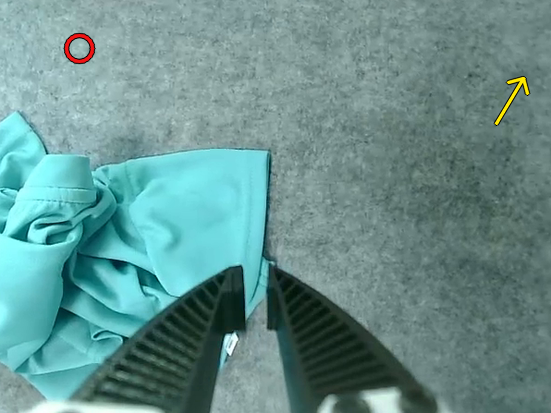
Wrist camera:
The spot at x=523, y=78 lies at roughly 0.276 m from the camera.
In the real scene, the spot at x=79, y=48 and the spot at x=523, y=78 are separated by 0.306 m, point to point.
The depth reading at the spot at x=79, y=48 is 0.302 m.
